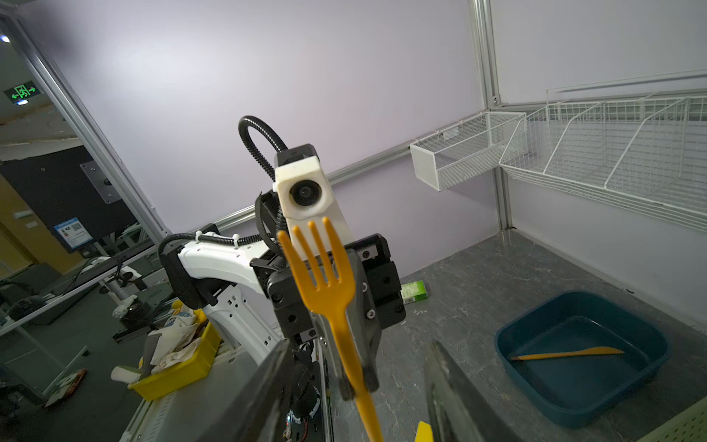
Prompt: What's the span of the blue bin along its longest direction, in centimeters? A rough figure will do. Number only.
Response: 25

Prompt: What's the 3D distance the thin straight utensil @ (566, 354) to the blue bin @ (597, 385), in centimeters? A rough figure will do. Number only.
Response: 6

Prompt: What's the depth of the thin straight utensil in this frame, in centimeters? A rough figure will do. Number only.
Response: 48

